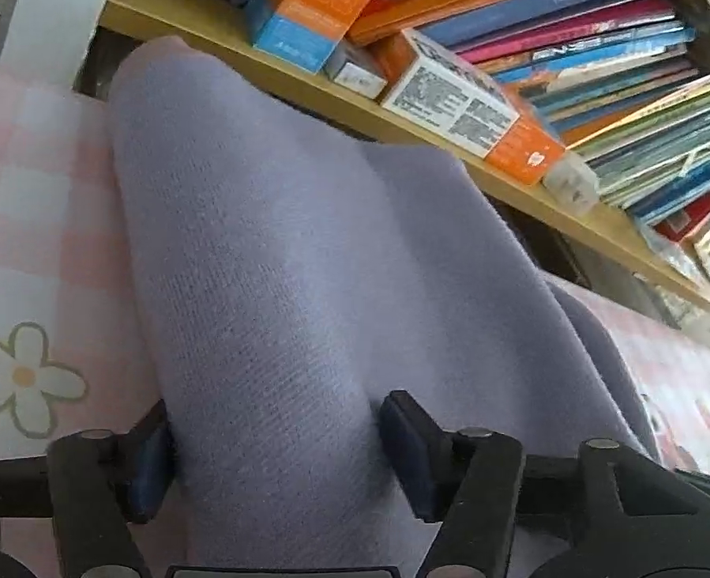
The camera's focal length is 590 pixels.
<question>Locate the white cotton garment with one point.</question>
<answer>Not in this picture</answer>
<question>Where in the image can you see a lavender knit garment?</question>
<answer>(283, 273)</answer>
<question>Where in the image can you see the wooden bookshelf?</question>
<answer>(405, 126)</answer>
